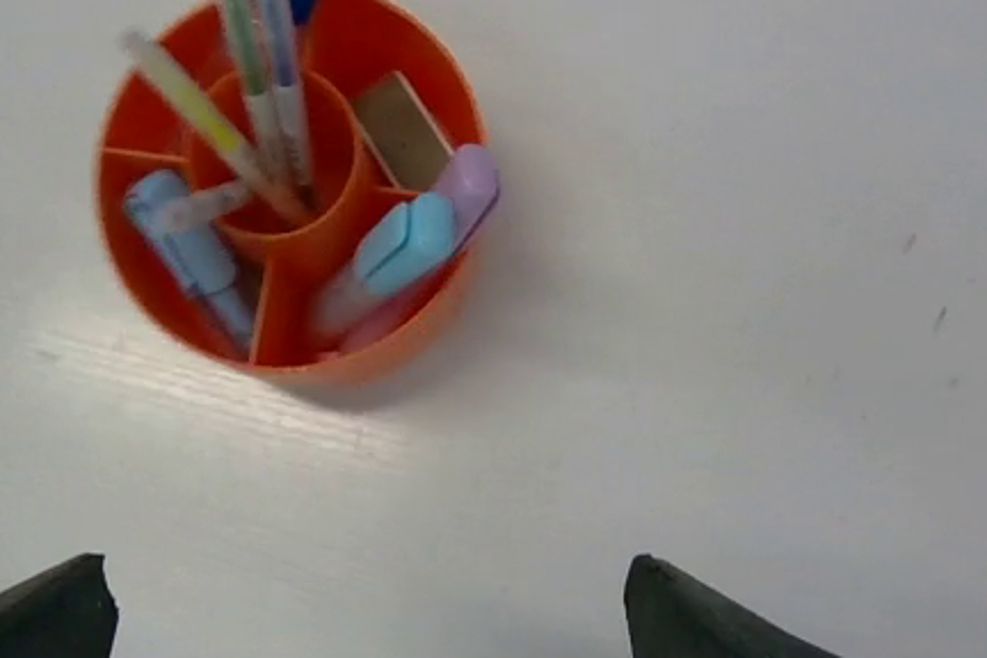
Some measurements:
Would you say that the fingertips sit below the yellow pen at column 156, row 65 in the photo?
yes
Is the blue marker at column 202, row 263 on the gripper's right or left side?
left
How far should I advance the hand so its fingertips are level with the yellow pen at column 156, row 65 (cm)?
about 18.5 centimetres
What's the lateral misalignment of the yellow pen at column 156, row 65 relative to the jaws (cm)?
left by 7.0 centimetres
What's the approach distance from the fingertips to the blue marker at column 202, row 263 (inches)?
about 8.0 inches
